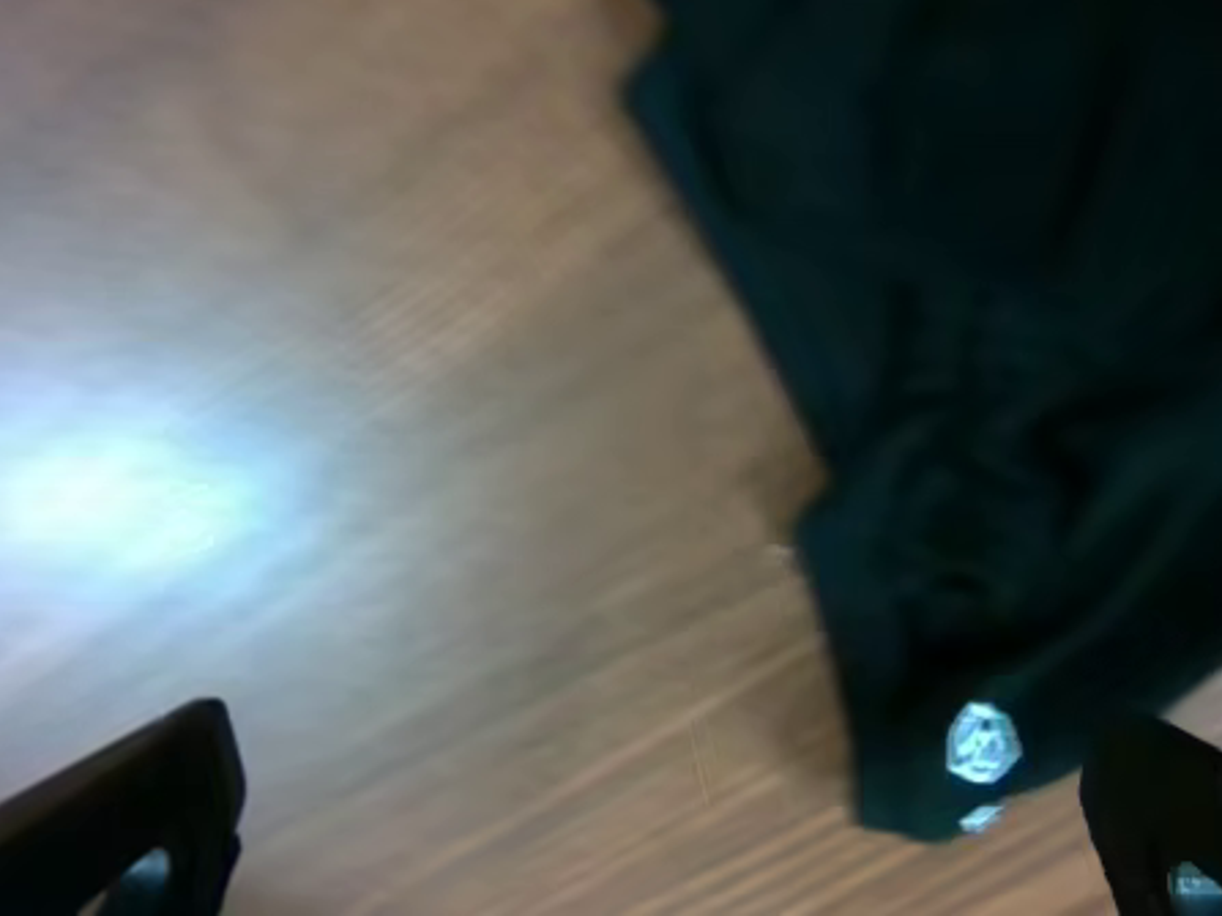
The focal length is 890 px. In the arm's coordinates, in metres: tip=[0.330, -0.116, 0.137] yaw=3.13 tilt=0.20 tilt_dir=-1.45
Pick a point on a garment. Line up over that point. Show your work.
Garment: pixel (1116, 181)
Where the gripper would land: (698, 423)
Error right in the image ~ 0.102 m
Error up in the image ~ 0.064 m
Image right, in the arm's axes = (cos(yaw), sin(yaw)) = (cos(3.13), sin(3.13)) = (-1.000, 0.012)
Image up, in the arm's axes = (-sin(yaw), cos(yaw)) = (-0.012, -1.000)
Move = error right * image right + error up * image up = 0.102 * (-1.000, 0.012) + 0.064 * (-0.012, -1.000) = (-0.103, -0.063) m
Goal = tip + move = (0.330, -0.116) + (-0.103, -0.063) = (0.227, -0.179) m
Distance to move = sqrt((-0.103)**2 + (-0.063)**2) = 0.121 m
Lined up to begin with (within 0.02 m)? 0.121 >= 0.02, so no
